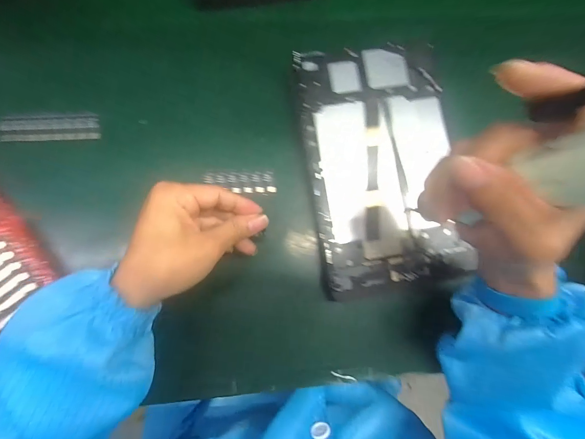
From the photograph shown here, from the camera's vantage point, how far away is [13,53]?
31.0 cm

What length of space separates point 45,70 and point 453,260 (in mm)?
472

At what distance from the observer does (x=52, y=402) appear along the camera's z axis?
0.184m

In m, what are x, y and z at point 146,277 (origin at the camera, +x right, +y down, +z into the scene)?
(-0.096, 0.038, 0.195)

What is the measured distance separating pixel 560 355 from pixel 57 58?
534 mm

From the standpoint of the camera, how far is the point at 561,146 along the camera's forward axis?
0.128 metres

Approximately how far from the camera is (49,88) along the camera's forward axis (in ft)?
1.091

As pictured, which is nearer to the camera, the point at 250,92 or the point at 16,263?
the point at 16,263

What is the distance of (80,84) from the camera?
0.347 meters

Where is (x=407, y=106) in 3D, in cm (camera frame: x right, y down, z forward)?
(11.9, -11.7, 30.4)

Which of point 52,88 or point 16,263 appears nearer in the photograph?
point 16,263

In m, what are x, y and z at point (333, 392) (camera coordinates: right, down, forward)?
(0.049, 0.209, 0.358)

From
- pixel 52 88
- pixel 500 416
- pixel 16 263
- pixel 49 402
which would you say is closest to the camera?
pixel 49 402

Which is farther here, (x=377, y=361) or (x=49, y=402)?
(x=377, y=361)

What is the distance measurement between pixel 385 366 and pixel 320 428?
0.306 feet

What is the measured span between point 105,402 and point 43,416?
33mm

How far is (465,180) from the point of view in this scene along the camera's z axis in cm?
14.8

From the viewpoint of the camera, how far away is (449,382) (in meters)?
0.270

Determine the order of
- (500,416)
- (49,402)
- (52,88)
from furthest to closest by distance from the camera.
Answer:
(52,88), (500,416), (49,402)

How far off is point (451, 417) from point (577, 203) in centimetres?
24.6

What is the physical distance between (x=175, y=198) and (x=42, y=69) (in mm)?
269

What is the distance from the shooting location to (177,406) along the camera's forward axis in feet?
1.291

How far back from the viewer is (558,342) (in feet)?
0.621
